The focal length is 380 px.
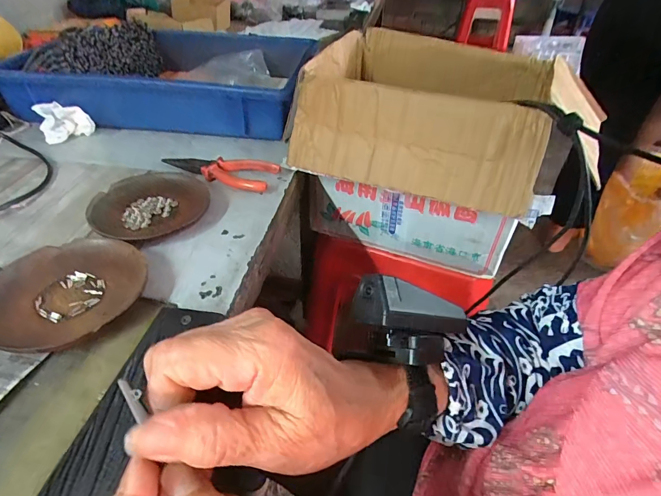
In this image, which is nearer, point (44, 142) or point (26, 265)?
point (26, 265)

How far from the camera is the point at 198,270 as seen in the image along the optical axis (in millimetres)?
339

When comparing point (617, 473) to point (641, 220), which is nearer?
point (617, 473)

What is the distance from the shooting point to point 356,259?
597 millimetres

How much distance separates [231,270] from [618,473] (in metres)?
0.287

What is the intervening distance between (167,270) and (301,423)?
0.228m

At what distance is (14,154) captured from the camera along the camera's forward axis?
1.606 ft

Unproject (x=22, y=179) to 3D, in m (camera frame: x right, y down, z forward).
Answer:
(-0.353, -0.079, 0.440)

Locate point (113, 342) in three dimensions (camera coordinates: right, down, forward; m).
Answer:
(-0.158, 0.069, 0.279)

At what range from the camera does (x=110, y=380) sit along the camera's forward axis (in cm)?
25.6

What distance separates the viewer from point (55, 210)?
39.9cm

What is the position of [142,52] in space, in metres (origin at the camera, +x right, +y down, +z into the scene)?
(-0.327, -0.341, 0.668)

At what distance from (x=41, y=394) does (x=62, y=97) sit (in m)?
0.444

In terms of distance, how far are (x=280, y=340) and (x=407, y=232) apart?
1.309ft

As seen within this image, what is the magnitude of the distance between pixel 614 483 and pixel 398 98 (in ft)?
1.172

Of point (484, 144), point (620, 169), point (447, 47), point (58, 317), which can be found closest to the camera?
point (58, 317)

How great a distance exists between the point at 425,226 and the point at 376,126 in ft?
0.511

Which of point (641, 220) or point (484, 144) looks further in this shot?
point (641, 220)

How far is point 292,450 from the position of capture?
0.156 meters

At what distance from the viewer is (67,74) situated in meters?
0.514

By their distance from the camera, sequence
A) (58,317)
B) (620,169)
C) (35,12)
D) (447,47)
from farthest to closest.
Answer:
1. (620,169)
2. (35,12)
3. (447,47)
4. (58,317)

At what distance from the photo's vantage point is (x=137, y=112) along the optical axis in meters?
0.532

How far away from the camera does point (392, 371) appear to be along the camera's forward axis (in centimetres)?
21.3
